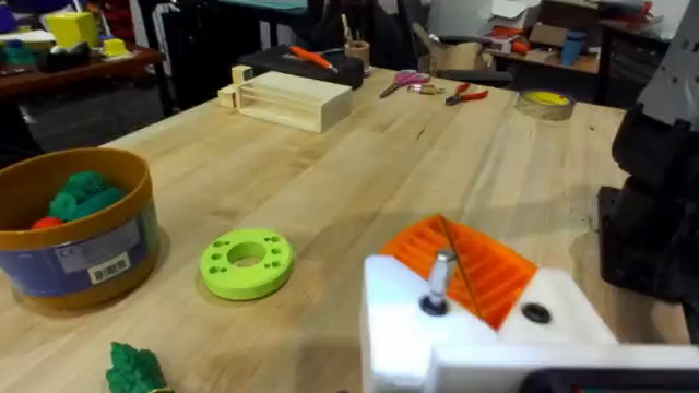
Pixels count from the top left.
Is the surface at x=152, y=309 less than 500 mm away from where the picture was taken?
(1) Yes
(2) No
1
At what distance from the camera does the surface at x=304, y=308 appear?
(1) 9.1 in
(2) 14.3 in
2
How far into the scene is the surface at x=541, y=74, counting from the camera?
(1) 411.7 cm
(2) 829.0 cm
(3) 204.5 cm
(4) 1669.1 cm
3
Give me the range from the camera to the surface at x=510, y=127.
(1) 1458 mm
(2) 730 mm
2
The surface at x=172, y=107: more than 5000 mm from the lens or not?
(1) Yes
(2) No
2
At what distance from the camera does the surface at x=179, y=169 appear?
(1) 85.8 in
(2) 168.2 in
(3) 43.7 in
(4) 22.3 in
4
